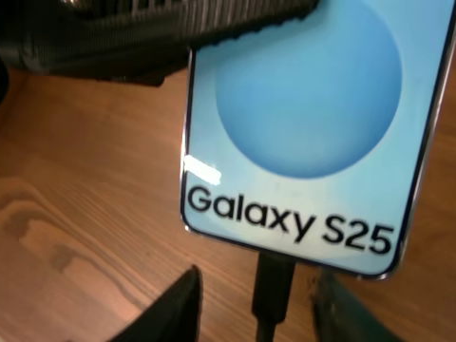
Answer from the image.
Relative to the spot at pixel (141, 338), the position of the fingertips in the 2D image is higher.
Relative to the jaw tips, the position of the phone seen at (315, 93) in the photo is higher.
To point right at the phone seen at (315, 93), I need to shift 1.6 cm to the right and 5.5 cm up.
